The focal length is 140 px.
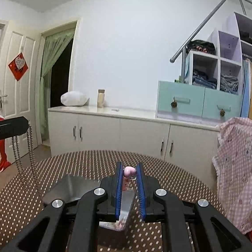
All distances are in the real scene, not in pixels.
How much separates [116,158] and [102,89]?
1.047 meters

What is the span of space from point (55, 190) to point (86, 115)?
95.1 cm

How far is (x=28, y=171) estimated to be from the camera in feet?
1.059

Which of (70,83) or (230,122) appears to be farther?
(70,83)

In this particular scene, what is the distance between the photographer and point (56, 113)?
117.6 centimetres

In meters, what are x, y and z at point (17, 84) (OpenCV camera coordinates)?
(-1.518, -0.605, 1.411)

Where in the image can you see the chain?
(31, 161)

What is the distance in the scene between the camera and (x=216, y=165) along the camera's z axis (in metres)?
0.841

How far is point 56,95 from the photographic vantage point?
2.179 m

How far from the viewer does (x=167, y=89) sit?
3.210ft

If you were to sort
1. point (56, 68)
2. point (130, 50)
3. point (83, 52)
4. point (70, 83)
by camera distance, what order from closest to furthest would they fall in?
point (130, 50)
point (83, 52)
point (70, 83)
point (56, 68)

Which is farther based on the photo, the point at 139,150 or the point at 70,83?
the point at 70,83

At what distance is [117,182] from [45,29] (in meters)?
2.574

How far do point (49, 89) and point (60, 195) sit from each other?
2588 mm

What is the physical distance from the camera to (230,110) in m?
0.856

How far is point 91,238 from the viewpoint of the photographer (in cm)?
4.4

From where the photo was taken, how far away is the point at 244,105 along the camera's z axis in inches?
30.55

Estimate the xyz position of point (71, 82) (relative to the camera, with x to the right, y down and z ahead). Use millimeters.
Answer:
(-699, -562, 1605)
